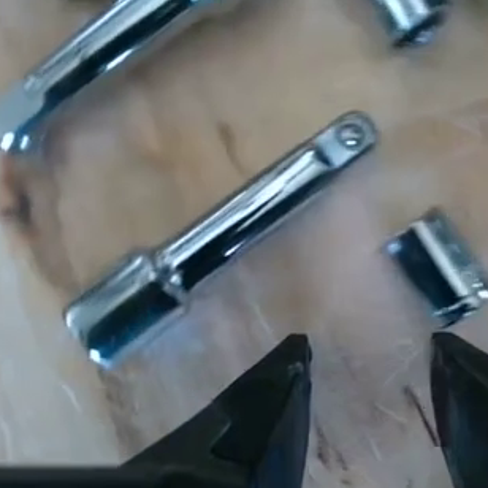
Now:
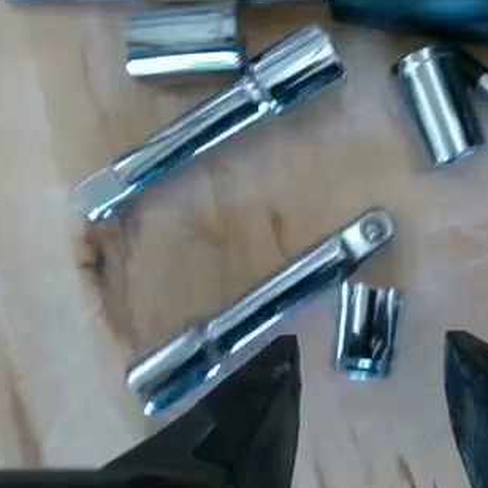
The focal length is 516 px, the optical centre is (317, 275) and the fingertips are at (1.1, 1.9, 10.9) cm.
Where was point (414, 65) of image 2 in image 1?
out of view
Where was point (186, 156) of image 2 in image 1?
[110, 61]
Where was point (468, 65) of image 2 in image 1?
out of view
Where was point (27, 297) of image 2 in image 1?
out of view
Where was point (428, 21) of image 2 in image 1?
out of view
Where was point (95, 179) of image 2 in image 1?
[4, 102]
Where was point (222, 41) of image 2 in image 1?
out of view
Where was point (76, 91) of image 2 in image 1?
out of view
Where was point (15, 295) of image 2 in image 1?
out of view
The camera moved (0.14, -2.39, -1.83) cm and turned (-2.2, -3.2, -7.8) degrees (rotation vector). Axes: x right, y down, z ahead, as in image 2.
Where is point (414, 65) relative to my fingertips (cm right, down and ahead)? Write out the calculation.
Same point in image 1: out of view, so can't triangulate
Estimated depth ≈ 11.7 cm
Right of the camera = (x - centre x) × depth / focal length = (414 - 317) × 11.7 / 516 = 2.2 cm
Down from the camera = (y - centre y) × depth / focal length = (65 - 275) × 11.7 / 516 = -4.8 cm
From the fingertips = (right, down, depth) - fingertips = (2.2, -4.8, 11.7) - (1.1, 1.9, 10.9) = (1.1, -6.7, 0.8) cm
Between the fingers? no
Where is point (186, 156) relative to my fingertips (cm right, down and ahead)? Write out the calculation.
Same point in image 1: (110, 61)
Lens distortion: small
With the camera's turn undone = (110, 61) rotated by (2.2, 3.2, 7.8) degrees = (171, 17)
Parallax in y = 17 - 156 = -139 px
Pixels from centre = 17 - 275 = -258 px
Depth = (focal length × move down - pixels from centre × move ahead) / parallax = (516 × (-2.39) - (-258) × (-1.83)) / (-139) = (-1233.24 - 472.14) / (-139) = -1705.38 / (-139) = 12.3 cm
Right of the camera = (x - centre x) × depth / focal length = (186 - 317) × 12.3 / 516 = -3.1 cm
Down from the camera = (y - centre y) × depth / focal length = (156 - 275) × 12.3 / 516 = -2.8 cm
From the fingertips = (right, down, depth) - fingertips = (-3.1, -2.8, 12.3) - (1.1, 1.9, 10.9) = (-4.2, -4.7, 1.4) cm
Between the fingers? no
